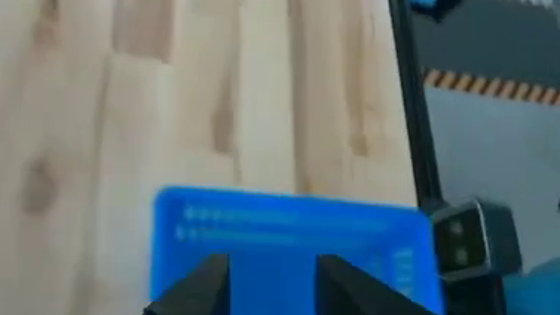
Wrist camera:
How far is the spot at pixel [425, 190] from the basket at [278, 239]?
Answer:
5.8 inches
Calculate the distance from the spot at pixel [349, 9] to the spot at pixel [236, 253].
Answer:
9.8 inches
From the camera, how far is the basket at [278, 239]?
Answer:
11.1 inches
